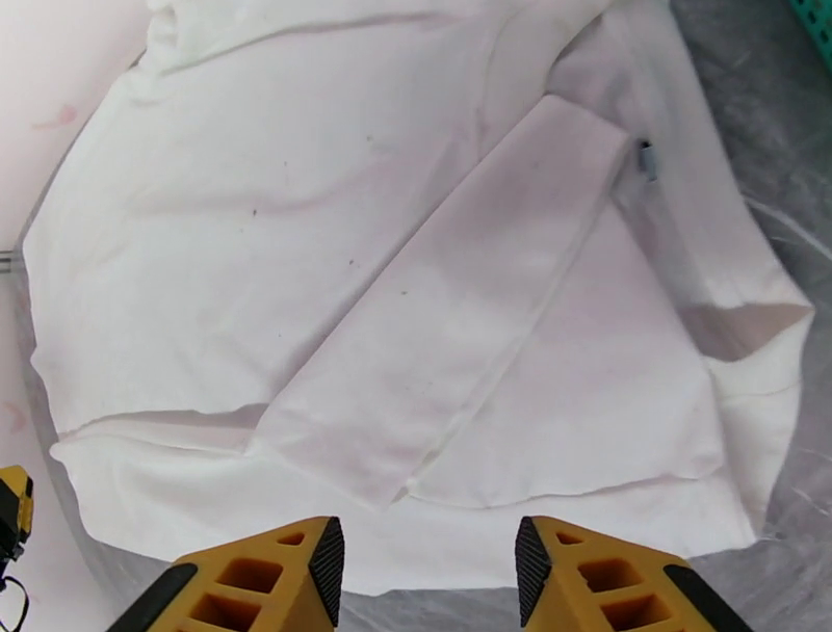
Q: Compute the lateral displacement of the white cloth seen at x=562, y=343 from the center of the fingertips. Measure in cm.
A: right 5.0 centimetres
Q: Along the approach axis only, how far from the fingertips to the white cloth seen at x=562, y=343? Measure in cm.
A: about 8.6 centimetres
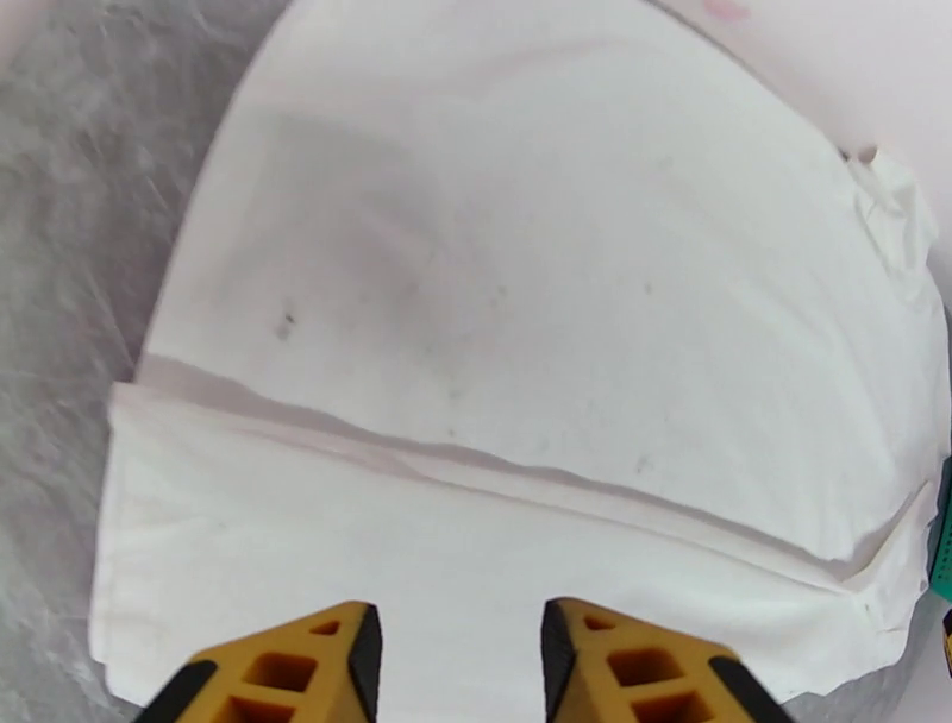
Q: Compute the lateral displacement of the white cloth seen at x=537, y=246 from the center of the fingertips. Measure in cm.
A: right 2.9 centimetres
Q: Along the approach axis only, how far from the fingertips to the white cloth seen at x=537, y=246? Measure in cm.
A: about 14.0 centimetres
